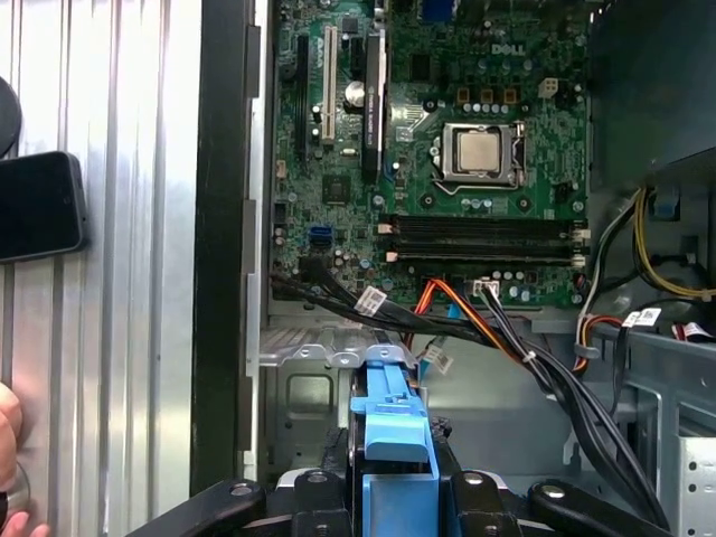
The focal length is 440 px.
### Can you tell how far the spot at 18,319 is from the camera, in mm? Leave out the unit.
352

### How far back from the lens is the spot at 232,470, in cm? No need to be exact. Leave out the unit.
18

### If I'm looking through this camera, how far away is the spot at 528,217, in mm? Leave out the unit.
344

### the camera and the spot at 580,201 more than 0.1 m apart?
Yes

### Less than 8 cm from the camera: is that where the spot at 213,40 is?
No

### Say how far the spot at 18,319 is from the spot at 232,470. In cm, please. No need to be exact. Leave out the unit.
28

